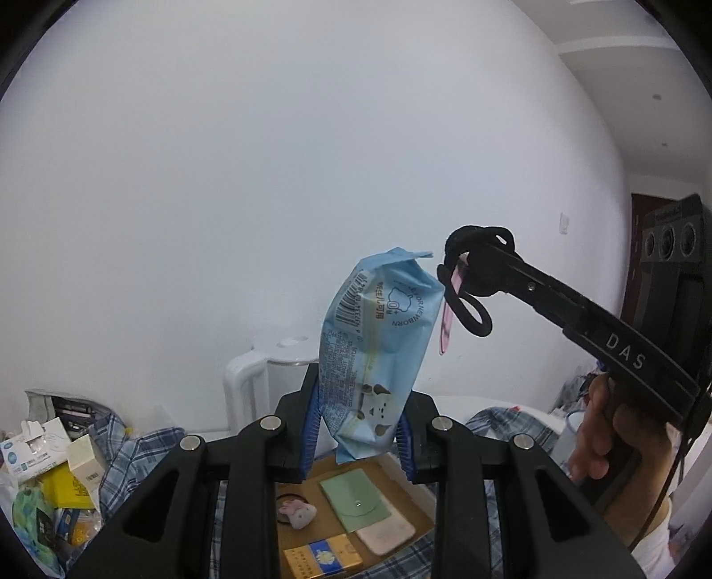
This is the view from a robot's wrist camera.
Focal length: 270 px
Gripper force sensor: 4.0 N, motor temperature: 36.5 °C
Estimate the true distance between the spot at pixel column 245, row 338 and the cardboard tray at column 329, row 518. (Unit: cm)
Just about 32.8 centimetres.

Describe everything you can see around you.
My black gripper with blue pads is holding a light blue packet with a cartoon animal on it, above a brown cardboard tray with a few items in it. On the right, a hand holds another black gripper marked DAS, with a black loop and a pink strip hanging from its tip. Boxes and bright packages sit beside plaid fabric on the left, and a white wall fills the background.

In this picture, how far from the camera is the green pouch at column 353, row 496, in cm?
32.2 centimetres or so.

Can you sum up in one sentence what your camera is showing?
A gripper holds up a light blue packet over a cardboard tray of small items, while a person holds a second gripper on the right.

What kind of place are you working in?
An indoor room with plain white walls

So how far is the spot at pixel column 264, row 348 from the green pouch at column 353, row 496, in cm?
Estimated: 25.7 centimetres.

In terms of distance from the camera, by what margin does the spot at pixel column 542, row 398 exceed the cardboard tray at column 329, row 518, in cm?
The spot at pixel column 542, row 398 is 89.1 centimetres farther back.

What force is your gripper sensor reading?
My gripper force sensor reads 4.0 N.

